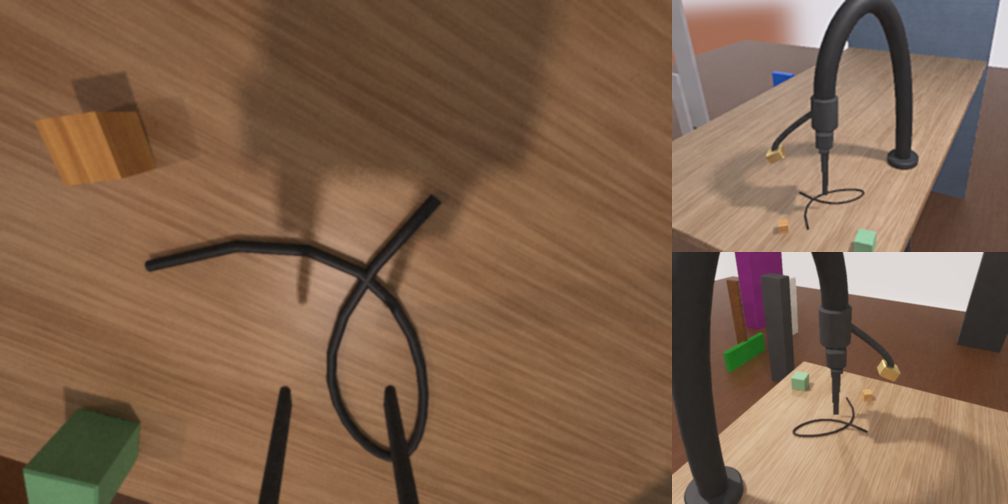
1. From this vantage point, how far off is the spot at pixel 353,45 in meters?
Approximately 0.108 m
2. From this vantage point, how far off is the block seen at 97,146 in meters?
Approximately 0.104 m
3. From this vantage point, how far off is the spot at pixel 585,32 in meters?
Approximately 0.103 m
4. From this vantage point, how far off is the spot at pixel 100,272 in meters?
Approximately 0.150 m
